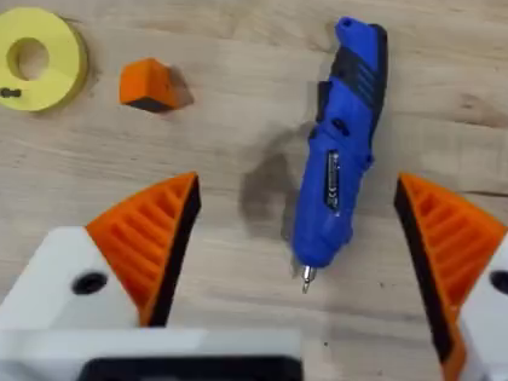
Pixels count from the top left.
the blue screwdriver breadth	5.3 centimetres
approx. length of the blue screwdriver	20.2 centimetres
the dark screw depth (from camera)	36.8 centimetres
